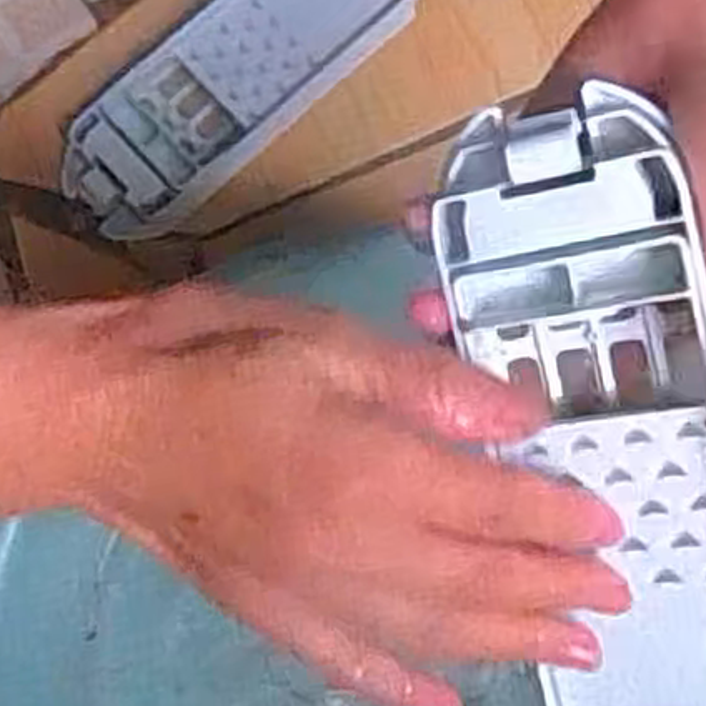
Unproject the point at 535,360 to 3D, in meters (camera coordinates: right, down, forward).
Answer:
(0.050, 0.002, 0.328)

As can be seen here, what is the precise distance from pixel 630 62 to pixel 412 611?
0.489ft

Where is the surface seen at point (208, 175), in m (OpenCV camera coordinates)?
(-0.068, -0.084, 0.563)

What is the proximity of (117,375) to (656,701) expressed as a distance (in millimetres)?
175

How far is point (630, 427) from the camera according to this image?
312 millimetres

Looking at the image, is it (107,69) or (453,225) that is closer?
(453,225)

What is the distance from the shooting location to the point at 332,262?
0.46m

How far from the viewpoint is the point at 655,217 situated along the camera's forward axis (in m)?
0.29

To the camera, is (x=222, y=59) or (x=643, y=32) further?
(x=222, y=59)

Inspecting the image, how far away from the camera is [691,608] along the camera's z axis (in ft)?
1.05

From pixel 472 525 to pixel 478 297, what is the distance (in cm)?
6.4

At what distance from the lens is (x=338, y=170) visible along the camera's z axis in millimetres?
590

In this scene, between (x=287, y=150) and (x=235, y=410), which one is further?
(x=287, y=150)

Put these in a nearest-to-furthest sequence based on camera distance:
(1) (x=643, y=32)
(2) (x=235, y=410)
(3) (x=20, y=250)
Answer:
(2) (x=235, y=410) < (1) (x=643, y=32) < (3) (x=20, y=250)

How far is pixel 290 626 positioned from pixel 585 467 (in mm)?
88

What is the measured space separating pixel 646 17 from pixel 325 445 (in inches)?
5.37

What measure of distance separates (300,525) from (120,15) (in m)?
0.40

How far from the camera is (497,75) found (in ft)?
1.96

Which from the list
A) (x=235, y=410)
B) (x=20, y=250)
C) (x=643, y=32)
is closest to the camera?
(x=235, y=410)

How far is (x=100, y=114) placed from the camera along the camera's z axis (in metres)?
0.56

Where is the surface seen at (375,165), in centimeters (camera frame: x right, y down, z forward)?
(1.1, -9.3, 58.9)

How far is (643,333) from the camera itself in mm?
317

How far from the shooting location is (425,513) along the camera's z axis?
28.2 centimetres
